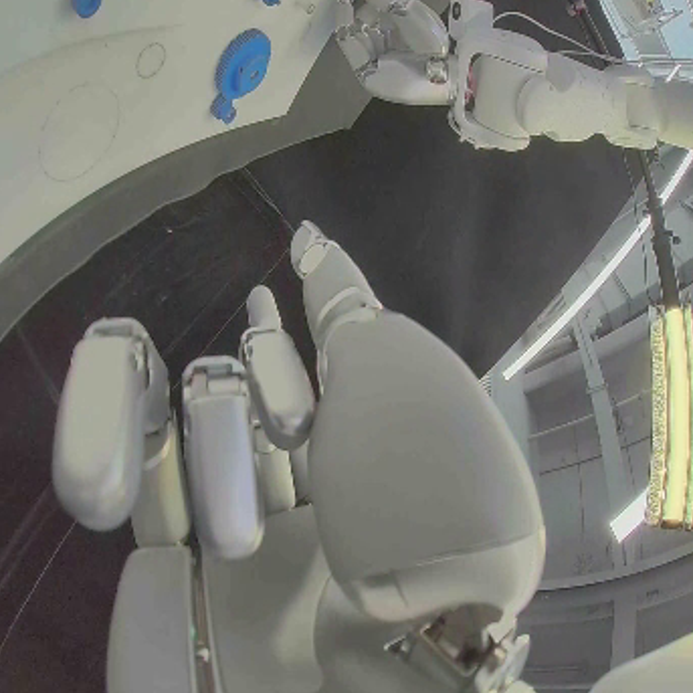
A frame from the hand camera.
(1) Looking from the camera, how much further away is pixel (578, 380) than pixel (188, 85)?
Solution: 76.8 inches
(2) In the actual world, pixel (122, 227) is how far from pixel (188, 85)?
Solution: 5.4 inches
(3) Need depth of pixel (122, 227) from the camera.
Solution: 8.6 inches
